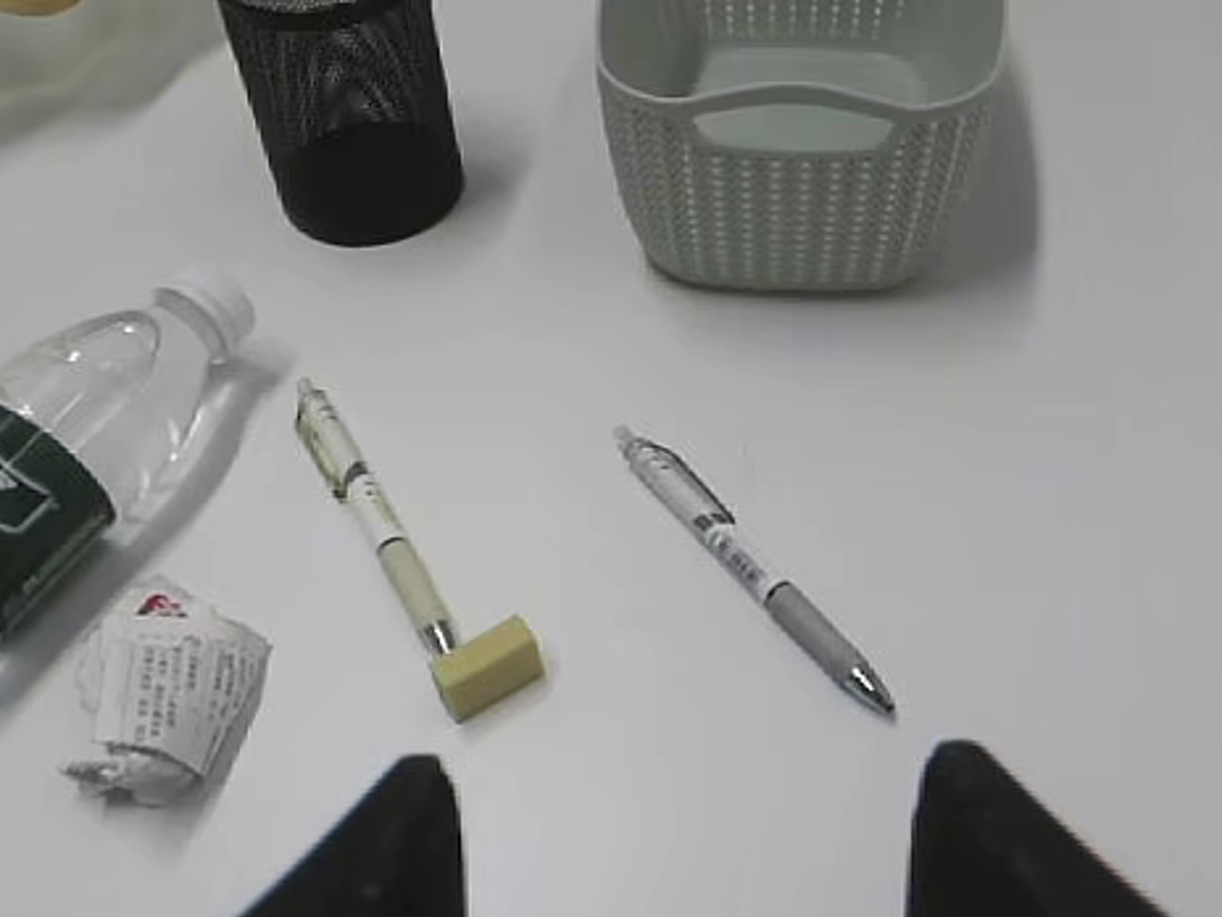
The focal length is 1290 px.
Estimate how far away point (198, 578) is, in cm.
42.9
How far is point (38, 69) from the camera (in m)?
0.59
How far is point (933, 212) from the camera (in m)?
0.47
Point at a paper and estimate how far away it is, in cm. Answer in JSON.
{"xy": [169, 691], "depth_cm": 36.9}
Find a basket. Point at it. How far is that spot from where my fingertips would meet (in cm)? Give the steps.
Where the fingertips would meet: at (691, 852), depth ≈ 12.1 cm
Basket: at (801, 154), depth ≈ 44.0 cm
Ahead = object depth − fingertip depth = 44.0 − 12.1 = 31.9 cm
Right of the fingertips ≈ 3.4 cm
Down from the fingertips ≈ -17.0 cm
Distance = √(ahead² + right² + down²) = √(31.9² + 3.4² + (-17.0)²) = 36.3 cm
